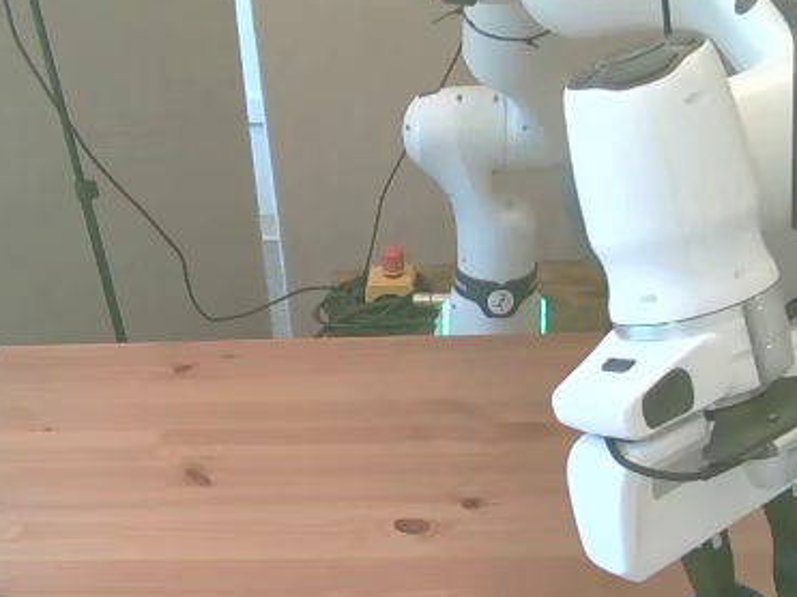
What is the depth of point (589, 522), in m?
0.450
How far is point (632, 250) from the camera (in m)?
0.425
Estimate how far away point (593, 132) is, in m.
0.415
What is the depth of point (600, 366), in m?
0.452
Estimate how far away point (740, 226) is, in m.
0.414
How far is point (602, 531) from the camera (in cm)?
44.2
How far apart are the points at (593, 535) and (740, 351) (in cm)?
12.0
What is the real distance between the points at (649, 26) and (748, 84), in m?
0.165
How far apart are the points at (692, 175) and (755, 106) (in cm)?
10.5
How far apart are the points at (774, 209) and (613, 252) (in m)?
0.118
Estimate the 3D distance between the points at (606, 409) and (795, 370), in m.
0.132
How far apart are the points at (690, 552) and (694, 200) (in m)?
0.196
